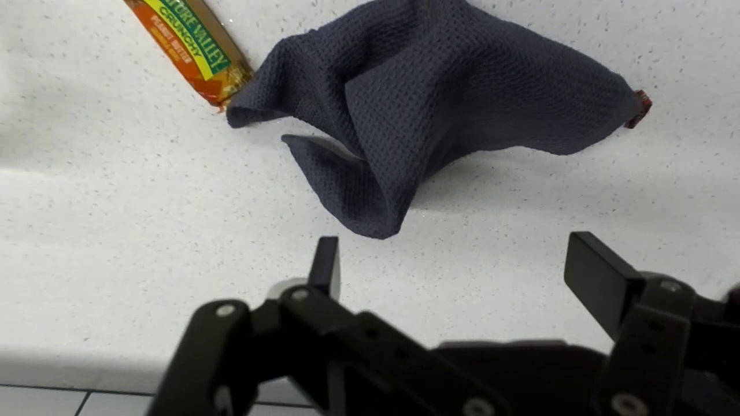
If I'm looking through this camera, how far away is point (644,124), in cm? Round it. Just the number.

35

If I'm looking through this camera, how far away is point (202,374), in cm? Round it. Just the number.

9

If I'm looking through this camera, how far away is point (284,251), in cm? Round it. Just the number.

43

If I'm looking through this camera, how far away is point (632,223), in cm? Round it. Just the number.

41

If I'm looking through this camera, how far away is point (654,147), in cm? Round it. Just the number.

36

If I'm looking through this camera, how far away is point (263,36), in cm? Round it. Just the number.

31

